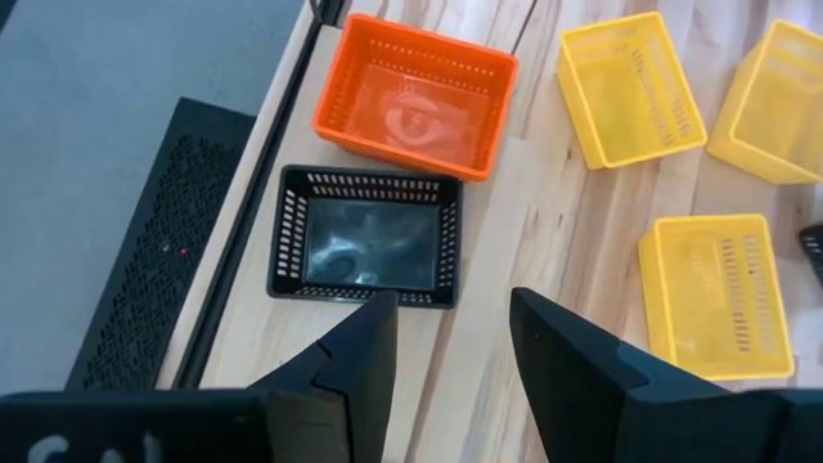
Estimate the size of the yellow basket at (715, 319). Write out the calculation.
Actual size ≈ 15.6 cm
Edge pixels: (705, 216), (724, 379)
Apparent size = √((724 - 705)² + (379 - 216)²) = 164 px
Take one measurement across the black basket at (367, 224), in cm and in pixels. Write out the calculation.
Actual size ≈ 15.8 cm
Edge pixels: (274, 230), (459, 242)
Apparent size = √((459 - 274)² + (242 - 230)²) = 185 px
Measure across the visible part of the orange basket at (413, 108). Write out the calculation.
Actual size ≈ 15.5 cm
Edge pixels: (330, 75), (505, 123)
Apparent size = √((505 - 330)² + (123 - 75)²) = 181 px
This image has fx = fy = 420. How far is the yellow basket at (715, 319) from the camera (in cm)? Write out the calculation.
Depth = focal length · actual size / apparent size = 420 · 15.6 / 164 = 40.0 cm
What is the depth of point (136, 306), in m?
0.694
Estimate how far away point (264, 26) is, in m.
1.423
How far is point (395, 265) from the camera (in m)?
0.404
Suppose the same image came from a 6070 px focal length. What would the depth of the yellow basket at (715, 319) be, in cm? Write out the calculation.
Depth = focal length · actual size / apparent size = 6070 · 15.6 / 164 = 577.4 cm
